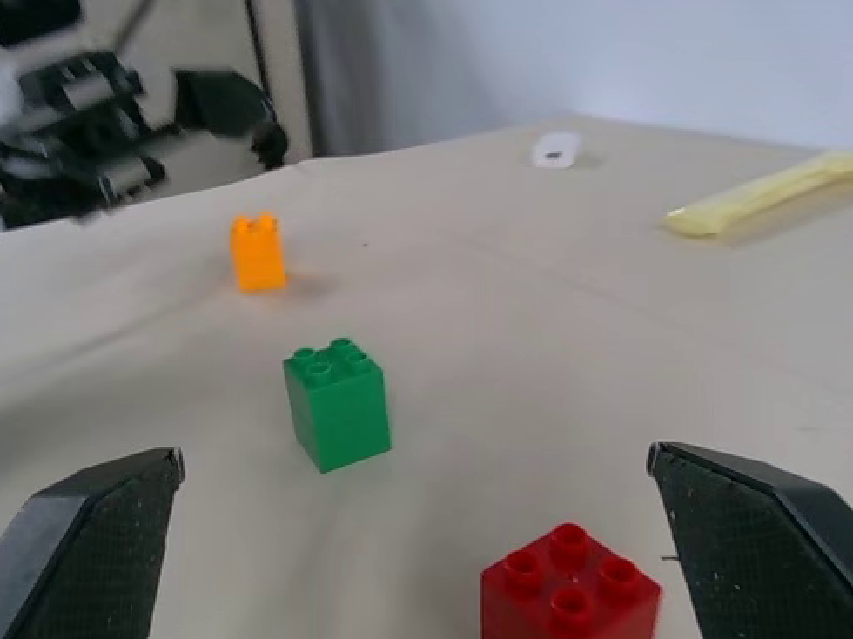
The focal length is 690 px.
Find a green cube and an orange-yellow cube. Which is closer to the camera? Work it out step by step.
Green cube: pixel (338, 403), depth ≈ 26.1 cm
Orange-yellow cube: pixel (256, 251), depth ≈ 43.5 cm
Compare the depths: 26.1 < 43.5
Answer: green cube
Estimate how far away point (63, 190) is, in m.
0.297
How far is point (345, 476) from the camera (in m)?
0.269
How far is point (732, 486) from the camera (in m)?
0.082
